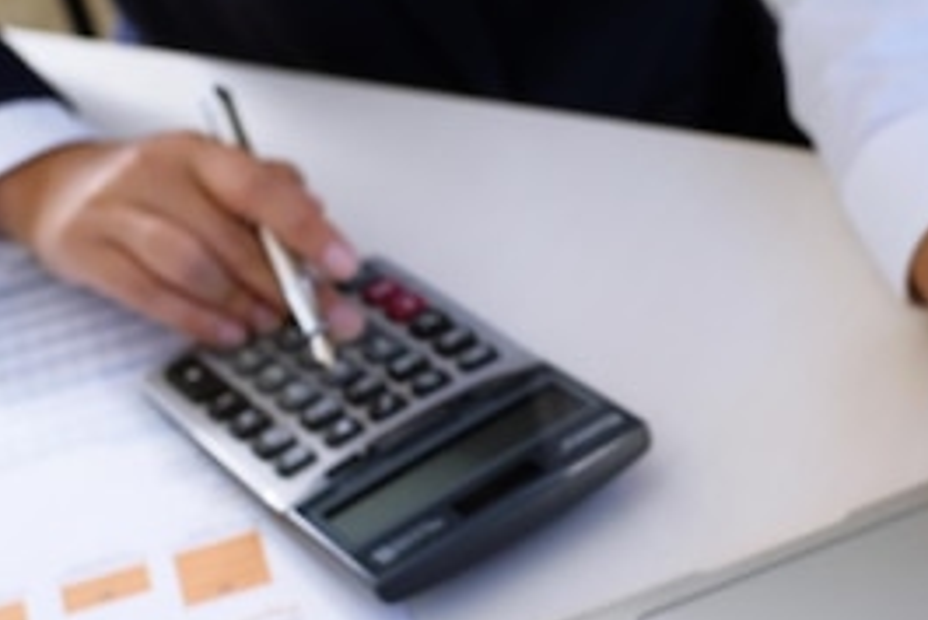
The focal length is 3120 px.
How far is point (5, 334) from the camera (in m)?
1.123
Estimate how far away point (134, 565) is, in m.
1.007
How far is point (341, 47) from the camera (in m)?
1.313
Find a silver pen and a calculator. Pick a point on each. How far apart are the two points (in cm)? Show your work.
Silver pen: pixel (267, 243), depth ~ 107.8 cm
Calculator: pixel (400, 432), depth ~ 102.0 cm
Difference in the image plane ~ 8.1 cm
Depth difference = 107.8 - 102.0 = 5.8 cm
Straight-line distance = sqrt(difference in the image plane**2 + depth difference**2) = sqrt(8.1**2 + 5.8**2) = 10.0 cm
